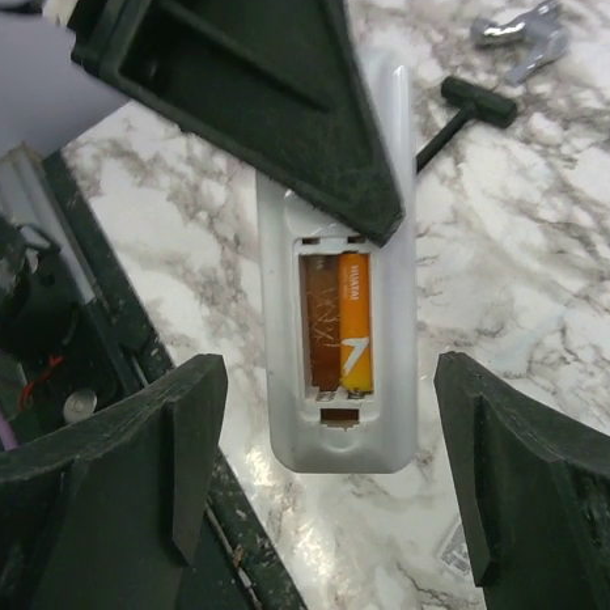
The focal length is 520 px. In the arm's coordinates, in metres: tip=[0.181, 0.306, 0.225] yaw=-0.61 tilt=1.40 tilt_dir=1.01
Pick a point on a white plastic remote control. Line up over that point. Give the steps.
White plastic remote control: pixel (339, 443)
Spot straight below the gripper: (339, 379)
Gap right in the picture ≈ -0.002 m
Gap up in the picture ≈ -0.018 m
Picture right, in the arm's axes = (cos(yaw), sin(yaw)) = (cos(-0.61), sin(-0.61)) = (0.820, -0.573)
Picture up, in the arm's axes = (-sin(yaw), cos(yaw)) = (0.573, 0.820)
Move = gap right * picture right + gap up * picture up = -0.002 * (0.820, -0.573) + (-0.018) * (0.573, 0.820) = (-0.012, -0.014) m
Goal = tip + move = (0.181, 0.306) + (-0.012, -0.014) = (0.169, 0.292) m
Distance to move = sqrt((-0.012)^2 + (-0.014)^2) = 0.018 m
Lined up before moving (within 0.02 m)? 0.018 < 0.02, so yes
